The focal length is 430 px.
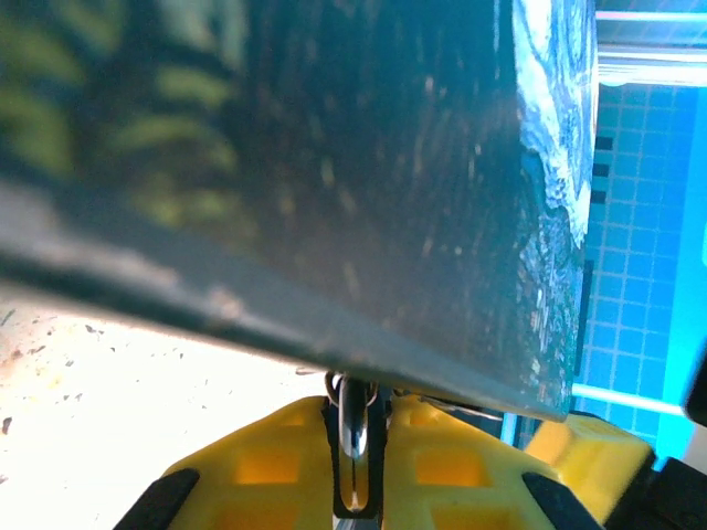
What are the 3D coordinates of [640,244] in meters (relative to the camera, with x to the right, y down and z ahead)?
(0.426, -0.029, 0.633)

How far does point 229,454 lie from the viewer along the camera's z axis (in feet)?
0.219

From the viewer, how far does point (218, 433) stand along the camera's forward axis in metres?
0.183

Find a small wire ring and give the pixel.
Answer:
(331,387)

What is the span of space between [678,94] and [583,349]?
41.3 centimetres

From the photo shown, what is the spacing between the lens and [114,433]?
0.121 m

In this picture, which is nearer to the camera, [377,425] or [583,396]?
[377,425]

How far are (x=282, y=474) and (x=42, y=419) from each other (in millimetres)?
69

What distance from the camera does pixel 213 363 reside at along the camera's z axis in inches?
6.72

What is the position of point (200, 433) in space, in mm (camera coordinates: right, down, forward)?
(-60, 67, 169)

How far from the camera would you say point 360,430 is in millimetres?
72

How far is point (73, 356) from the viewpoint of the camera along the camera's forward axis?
10.3 cm

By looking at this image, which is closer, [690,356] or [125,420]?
[125,420]

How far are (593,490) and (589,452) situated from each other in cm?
2.0

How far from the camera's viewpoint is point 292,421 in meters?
0.078

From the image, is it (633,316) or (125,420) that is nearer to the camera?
(125,420)

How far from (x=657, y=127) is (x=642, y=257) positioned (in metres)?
0.202

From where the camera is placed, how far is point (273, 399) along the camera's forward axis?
0.243 metres
